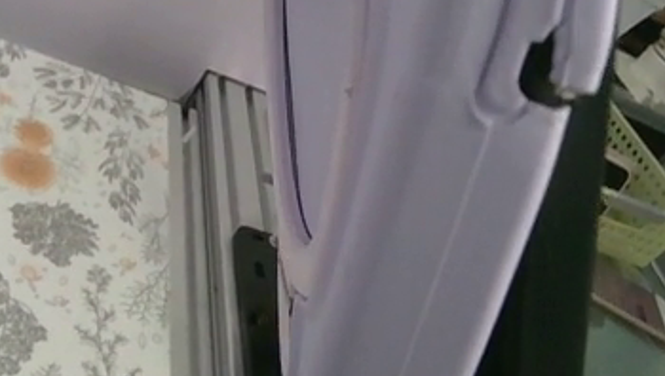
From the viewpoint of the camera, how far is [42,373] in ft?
1.52

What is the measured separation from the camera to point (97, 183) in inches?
23.72

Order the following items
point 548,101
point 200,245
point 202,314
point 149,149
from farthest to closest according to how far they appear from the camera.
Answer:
point 149,149 → point 200,245 → point 202,314 → point 548,101

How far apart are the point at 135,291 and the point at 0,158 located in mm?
137

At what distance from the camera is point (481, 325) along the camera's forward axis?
6.5 cm

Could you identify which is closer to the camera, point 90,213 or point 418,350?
point 418,350

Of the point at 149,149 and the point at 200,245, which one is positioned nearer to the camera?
the point at 200,245

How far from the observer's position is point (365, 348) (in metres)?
0.07

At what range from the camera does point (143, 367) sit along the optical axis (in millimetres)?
506

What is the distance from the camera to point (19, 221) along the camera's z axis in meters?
0.53

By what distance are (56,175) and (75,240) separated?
0.198 ft

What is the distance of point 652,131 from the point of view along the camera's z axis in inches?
53.21

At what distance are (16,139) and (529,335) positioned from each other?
570 millimetres

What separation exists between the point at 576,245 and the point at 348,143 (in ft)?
0.08

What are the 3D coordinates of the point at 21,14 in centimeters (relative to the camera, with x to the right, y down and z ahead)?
(-27.7, -15.5, 70.1)

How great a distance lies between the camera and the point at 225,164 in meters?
0.70

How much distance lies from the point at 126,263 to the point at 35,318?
0.285 feet

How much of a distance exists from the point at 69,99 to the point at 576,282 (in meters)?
0.63

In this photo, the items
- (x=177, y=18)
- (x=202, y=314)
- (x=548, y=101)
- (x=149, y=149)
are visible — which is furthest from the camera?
(x=177, y=18)

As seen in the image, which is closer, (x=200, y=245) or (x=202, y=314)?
(x=202, y=314)

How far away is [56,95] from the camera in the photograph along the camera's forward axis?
0.65 meters

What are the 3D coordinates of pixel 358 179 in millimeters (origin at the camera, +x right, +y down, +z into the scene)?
(2, -1, 62)

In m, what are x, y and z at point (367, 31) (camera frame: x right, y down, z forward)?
(0.002, -0.011, 0.060)
